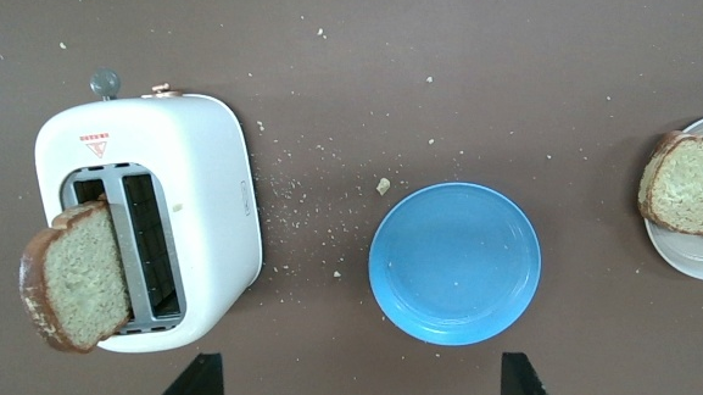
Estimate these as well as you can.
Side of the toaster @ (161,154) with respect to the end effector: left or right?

To bring the tool in line with the toaster @ (161,154), nudge it left.

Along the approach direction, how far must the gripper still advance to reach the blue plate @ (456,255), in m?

The approach depth from the fingertips to the blue plate @ (456,255) is about 0.39 m.

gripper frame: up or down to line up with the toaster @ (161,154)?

In the tool frame, the vertical direction toward the toaster @ (161,154) is up.

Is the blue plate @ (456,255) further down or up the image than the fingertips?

The blue plate @ (456,255) is further up in the image.

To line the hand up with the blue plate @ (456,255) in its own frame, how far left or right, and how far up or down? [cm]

Aligning the claw with the blue plate @ (456,255) in the tool frame takes 8 cm to the right and 6 cm down.

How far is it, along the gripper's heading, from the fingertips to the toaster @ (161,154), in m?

The forward offset of the toaster @ (161,154) from the gripper's fingertips along the gripper's axis is 0.22 m.

